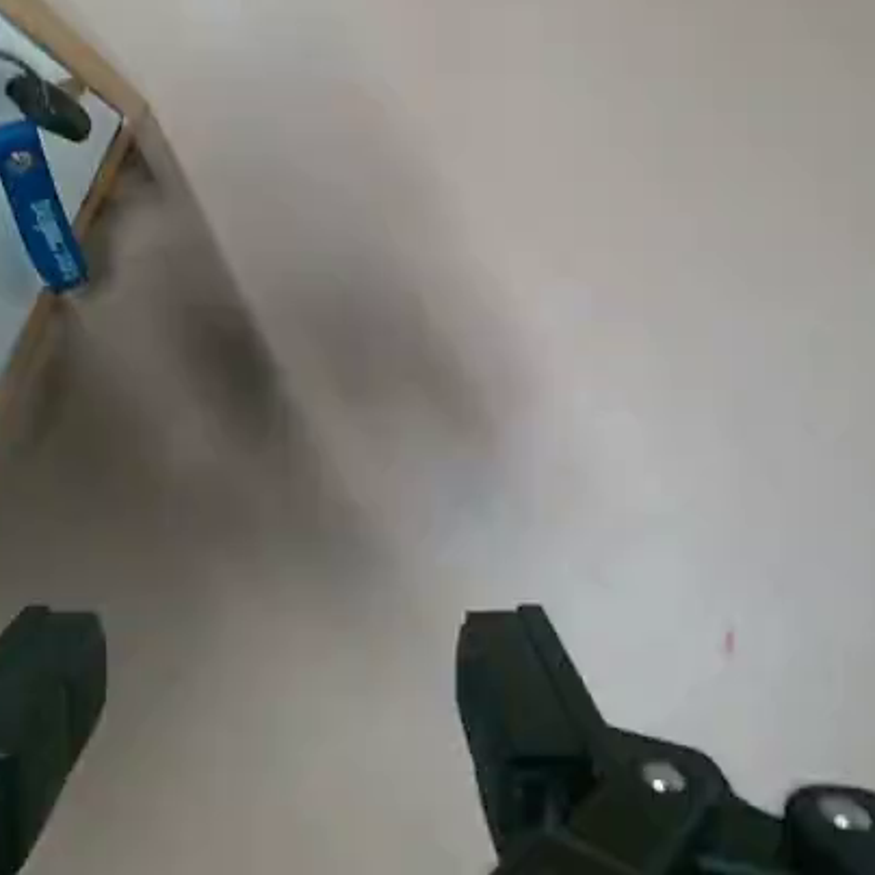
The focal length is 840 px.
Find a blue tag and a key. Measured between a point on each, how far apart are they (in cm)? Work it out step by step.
Blue tag: at (16, 144), depth ~ 25.1 cm
Key: at (40, 100), depth ~ 25.0 cm
Gap in the image plane ~ 1.5 cm
Depth gap = 25.1 - 25.0 = 0.1 cm
Total distance = sqrt(gap in the image plane**2 + depth gap**2) = sqrt(1.5**2 + 0.1**2) = 1.5 cm
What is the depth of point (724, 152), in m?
0.328
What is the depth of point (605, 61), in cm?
33.6
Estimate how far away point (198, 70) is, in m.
0.360
